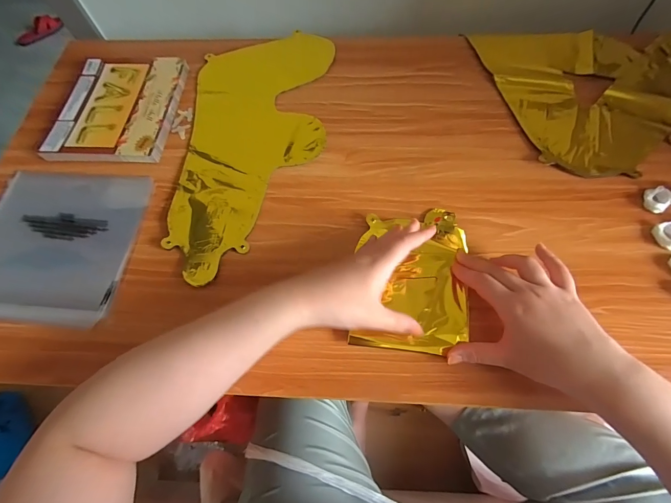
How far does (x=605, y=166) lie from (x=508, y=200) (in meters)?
0.138

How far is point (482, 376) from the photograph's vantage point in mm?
309

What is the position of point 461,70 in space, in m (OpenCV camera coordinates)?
(0.191, -0.274, 0.488)

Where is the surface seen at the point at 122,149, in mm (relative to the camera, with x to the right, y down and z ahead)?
(-290, -139, 438)

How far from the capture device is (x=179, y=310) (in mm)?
366

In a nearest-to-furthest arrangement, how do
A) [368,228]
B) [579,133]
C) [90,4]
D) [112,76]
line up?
[368,228]
[579,133]
[112,76]
[90,4]

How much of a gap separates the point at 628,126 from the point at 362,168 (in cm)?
36.3

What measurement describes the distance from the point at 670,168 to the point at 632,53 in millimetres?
220

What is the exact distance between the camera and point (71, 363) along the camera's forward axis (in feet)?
1.295

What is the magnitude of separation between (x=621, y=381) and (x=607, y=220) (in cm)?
22.3

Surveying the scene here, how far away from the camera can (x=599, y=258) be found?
1.219 feet

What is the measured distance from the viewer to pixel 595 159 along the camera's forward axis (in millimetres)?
417

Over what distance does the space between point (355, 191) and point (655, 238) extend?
0.353 metres

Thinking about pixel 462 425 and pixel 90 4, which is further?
pixel 90 4

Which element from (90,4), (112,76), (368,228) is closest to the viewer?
(368,228)

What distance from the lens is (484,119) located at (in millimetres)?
458

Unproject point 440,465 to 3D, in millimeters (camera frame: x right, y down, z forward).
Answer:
(272, 558, 838)

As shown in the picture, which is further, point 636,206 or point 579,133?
point 579,133

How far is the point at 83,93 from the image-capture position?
48.1 cm

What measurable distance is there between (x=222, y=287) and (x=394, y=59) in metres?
0.430

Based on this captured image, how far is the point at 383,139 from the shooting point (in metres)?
0.453

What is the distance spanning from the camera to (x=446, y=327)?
0.344 m

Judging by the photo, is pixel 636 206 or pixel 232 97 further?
pixel 232 97
